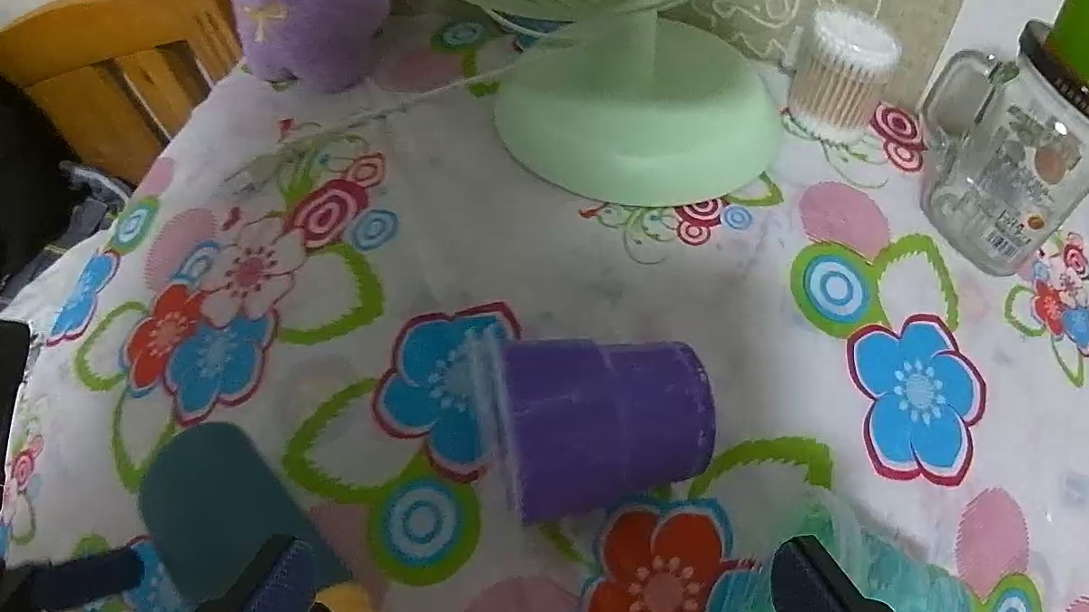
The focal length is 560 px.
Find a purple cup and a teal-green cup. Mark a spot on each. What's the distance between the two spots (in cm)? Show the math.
Purple cup: pixel (603, 425), depth ≈ 17.7 cm
Teal-green cup: pixel (921, 592), depth ≈ 14.1 cm
Gap across the image ≈ 11.7 cm
Depth gap = 17.7 - 14.1 = 3.6 cm
Total distance = √(gap across the image² + depth gap²) = √(11.7² + 3.6²) = 12.2 cm
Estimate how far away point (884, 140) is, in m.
0.30
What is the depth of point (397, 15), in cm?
38.6
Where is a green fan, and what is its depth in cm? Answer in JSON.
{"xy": [630, 117], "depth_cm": 28.2}
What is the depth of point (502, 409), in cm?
16.8
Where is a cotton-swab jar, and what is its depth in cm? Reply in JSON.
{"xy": [843, 76], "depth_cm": 25.1}
